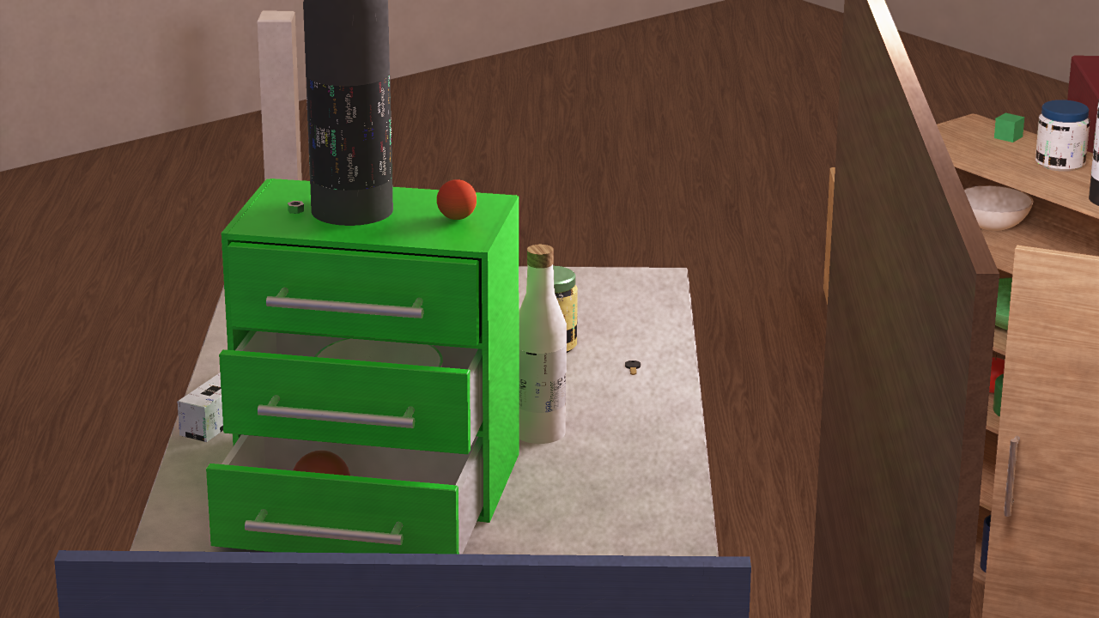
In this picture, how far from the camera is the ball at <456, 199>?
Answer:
2.49 m.
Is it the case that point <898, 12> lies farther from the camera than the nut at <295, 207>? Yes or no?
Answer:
Yes.
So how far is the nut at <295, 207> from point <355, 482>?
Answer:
0.31 m.
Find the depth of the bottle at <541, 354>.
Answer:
2.68 m.
